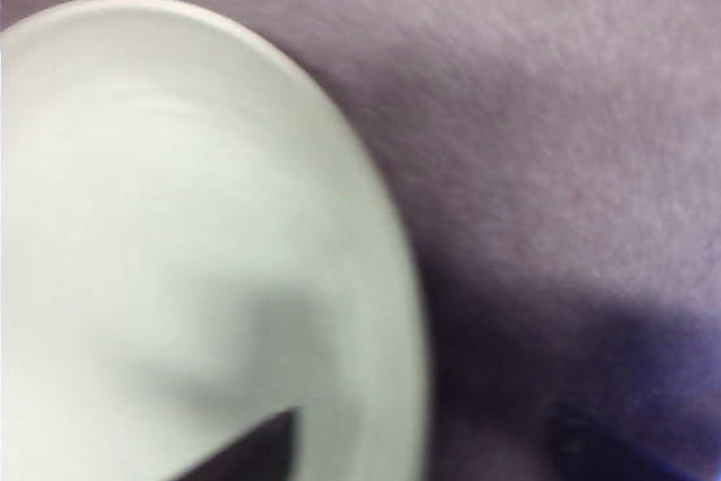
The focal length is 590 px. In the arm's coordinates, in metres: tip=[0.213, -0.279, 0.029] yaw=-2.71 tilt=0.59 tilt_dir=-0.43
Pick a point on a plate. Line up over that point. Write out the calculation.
Plate: at (209, 271)
Going straight down, the gripper lands at: (454, 415)
Error right in the picture ≈ -0.070 m
Error up in the picture ≈ 0.040 m
Picture right, in the arm's axes = (cos(yaw), sin(yaw)) = (cos(-2.71), sin(-2.71)) = (-0.908, -0.418)
Picture up, in the arm's axes = (-sin(yaw), cos(yaw)) = (0.418, -0.908)
Move = error right × picture right + error up × picture up = -0.070 × (-0.908, -0.418) + 0.040 × (0.418, -0.908) = (0.080, -0.007) m
New position = tip + move = (0.213, -0.279) + (0.080, -0.007) = (0.293, -0.286) m
Distance to move = √(0.080² + (-0.007)²) = 0.080 m
Lined up already (within 0.02 m)? 0.080 ≥ 0.02, so no
